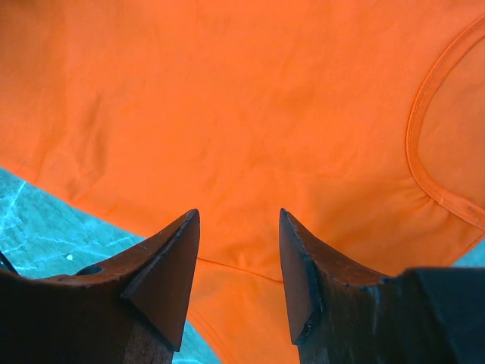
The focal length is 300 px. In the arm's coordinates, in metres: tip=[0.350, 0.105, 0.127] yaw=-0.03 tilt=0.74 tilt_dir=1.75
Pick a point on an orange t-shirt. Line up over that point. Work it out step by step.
Orange t-shirt: at (336, 111)
Spot straight below the gripper: (268, 182)
Error right in the picture ≈ 0.054 m
Error up in the picture ≈ 0.060 m
Picture right, in the arm's axes = (cos(yaw), sin(yaw)) = (cos(-0.03), sin(-0.03)) = (1.000, -0.030)
Picture up, in the arm's axes = (-sin(yaw), cos(yaw)) = (0.030, 1.000)
Move = error right × picture right + error up × picture up = 0.054 × (1.000, -0.030) + 0.060 × (0.030, 1.000) = (0.056, 0.058) m
New position = tip + move = (0.350, 0.105) + (0.056, 0.058) = (0.406, 0.163) m
Distance to move = √(0.056² + 0.058²) = 0.081 m
Lined up before moving (within 0.02 m)? 0.081 ≥ 0.02, so no
